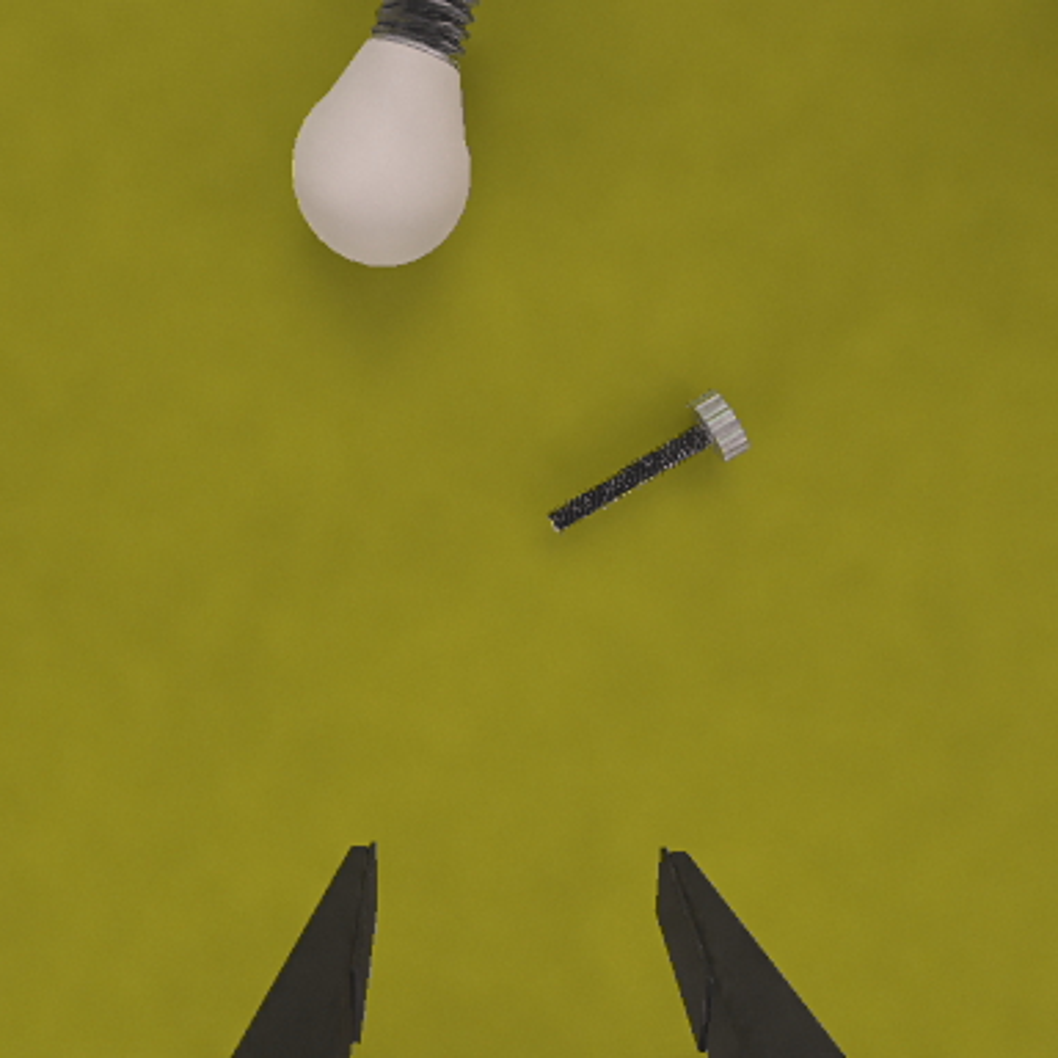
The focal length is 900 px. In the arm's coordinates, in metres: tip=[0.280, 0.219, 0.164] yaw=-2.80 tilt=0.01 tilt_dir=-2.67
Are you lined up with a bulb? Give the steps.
Bulb: at (389, 139)
Where the gripper would land: (494, 676)
Offset right in the picture ≈ -0.022 m
Offset up in the picture ≈ 0.110 m
Picture right, in the arm's axes = (cos(yaw), sin(yaw)) = (cos(-2.80), sin(-2.80)) = (-0.942, -0.335)
Picture up, in the arm's axes = (-sin(yaw), cos(yaw)) = (0.335, -0.942)
Move = offset right * picture right + offset up * picture up = -0.022 * (-0.942, -0.335) + 0.110 * (0.335, -0.942) = (0.058, -0.096) m
Target = tip + move = (0.280, 0.219) + (0.058, -0.096) = (0.338, 0.123) m
Length of the move = sqrt(0.058^2 + (-0.096)^2) = 0.112 m
Lined up (within 0.02 m)? 0.112 >= 0.02, so no
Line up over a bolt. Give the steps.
Bolt: at (662, 455)
Where the gripper would land: (494, 676)
Offset right in the picture ≈ 0.033 m
Offset up in the picture ≈ 0.053 m
Picture right, in the arm's axes = (cos(yaw), sin(yaw)) = (cos(-2.80), sin(-2.80)) = (-0.942, -0.335)
Picture up, in the arm's axes = (-sin(yaw), cos(yaw)) = (0.335, -0.942)
Move = offset right * picture right + offset up * picture up = 0.033 * (-0.942, -0.335) + 0.053 * (0.335, -0.942) = (-0.013, -0.061) m
Target = tip + move = (0.280, 0.219) + (-0.013, -0.061) = (0.267, 0.158) m
Length of the move = sqrt((-0.013)^2 + (-0.061)^2) = 0.062 m
Lined up before moving (within 0.02 m)? 0.062 >= 0.02, so no
